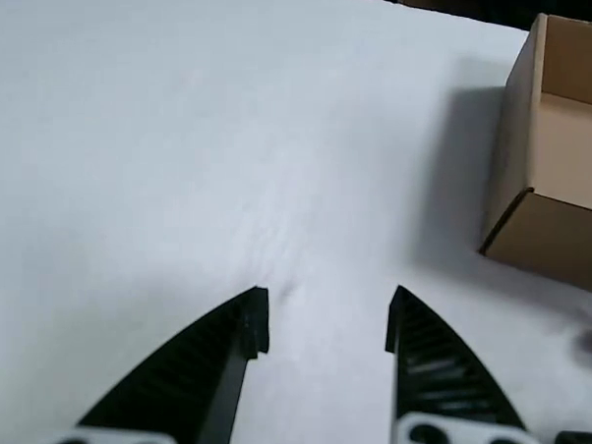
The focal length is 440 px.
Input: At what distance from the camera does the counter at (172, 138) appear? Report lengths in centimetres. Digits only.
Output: 26.4
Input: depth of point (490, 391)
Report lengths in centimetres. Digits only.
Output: 8.6
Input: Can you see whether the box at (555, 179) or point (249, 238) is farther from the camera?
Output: box at (555, 179)
